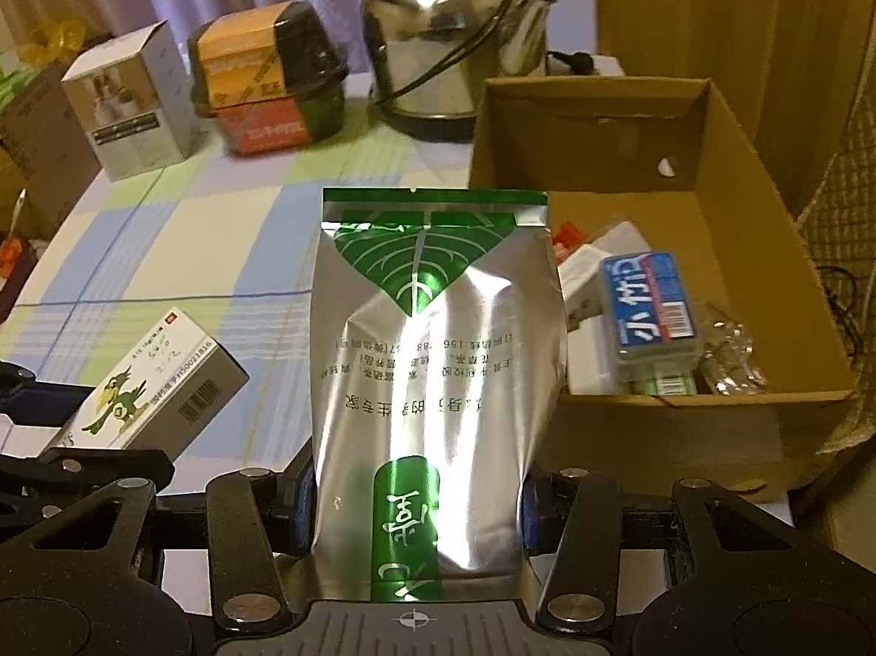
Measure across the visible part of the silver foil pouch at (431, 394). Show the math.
Real size ≈ 5.6 cm
Edge pixels: (311, 394), (556, 396)
Size in pixels = sqrt((556 - 311)^2 + (396 - 394)^2) = 245 px
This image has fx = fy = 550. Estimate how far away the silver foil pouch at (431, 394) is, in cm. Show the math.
Distance from the camera = focal length * real size / size in pixels = 550 * 5.6 / 245 = 12.6 cm
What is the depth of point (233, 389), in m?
0.213
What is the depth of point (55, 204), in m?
1.232
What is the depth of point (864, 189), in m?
0.631
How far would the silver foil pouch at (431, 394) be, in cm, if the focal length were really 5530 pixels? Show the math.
Distance from the camera = focal length * real size / size in pixels = 5530 * 5.6 / 245 = 126.4 cm
